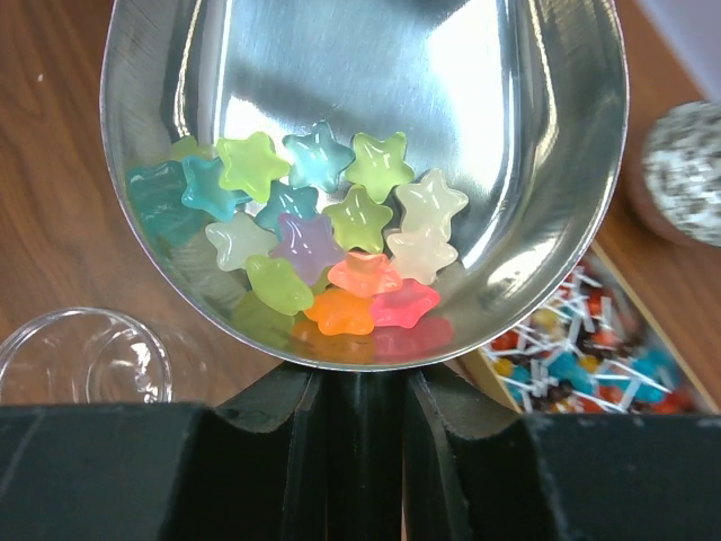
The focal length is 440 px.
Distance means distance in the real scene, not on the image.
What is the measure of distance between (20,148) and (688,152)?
531 millimetres

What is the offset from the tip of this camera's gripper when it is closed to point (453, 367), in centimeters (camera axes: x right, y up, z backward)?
(6.1, -4.7, -16.7)

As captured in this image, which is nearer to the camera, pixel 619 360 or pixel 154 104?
pixel 154 104

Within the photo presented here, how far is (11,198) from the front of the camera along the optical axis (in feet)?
1.045

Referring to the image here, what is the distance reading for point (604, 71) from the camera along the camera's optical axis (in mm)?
102

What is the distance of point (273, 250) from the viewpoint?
10.8 centimetres

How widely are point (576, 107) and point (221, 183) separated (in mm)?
88

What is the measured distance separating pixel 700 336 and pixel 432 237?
1.201ft

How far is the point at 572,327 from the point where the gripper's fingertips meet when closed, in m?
0.238

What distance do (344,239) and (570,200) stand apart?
0.055 m

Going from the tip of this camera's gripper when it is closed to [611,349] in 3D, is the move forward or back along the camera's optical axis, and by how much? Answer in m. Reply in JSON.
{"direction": "forward", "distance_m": 0.184}

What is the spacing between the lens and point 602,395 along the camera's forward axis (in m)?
0.324

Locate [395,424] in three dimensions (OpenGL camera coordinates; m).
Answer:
(0.006, -0.035, -0.104)

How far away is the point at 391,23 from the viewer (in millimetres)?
106

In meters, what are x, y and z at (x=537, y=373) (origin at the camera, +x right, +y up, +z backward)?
(0.122, -0.069, -0.320)

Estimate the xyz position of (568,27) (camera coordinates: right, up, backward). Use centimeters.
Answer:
(4.8, 6.0, -10.5)

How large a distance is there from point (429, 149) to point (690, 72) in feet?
1.453

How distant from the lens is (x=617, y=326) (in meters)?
0.337

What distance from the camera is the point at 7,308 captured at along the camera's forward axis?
0.305 meters

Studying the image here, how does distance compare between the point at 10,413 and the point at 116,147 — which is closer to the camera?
the point at 10,413

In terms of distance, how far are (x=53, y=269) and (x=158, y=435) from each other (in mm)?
348

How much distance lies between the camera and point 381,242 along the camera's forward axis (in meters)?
0.109

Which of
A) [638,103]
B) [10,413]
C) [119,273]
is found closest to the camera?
[10,413]

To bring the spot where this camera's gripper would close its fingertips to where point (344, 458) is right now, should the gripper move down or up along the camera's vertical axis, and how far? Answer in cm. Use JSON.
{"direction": "down", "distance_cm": 2.4}

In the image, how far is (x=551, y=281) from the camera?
0.327 ft

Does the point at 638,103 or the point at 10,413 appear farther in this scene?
the point at 638,103

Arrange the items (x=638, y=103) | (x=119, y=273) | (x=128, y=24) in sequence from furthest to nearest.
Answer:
(x=638, y=103) → (x=119, y=273) → (x=128, y=24)
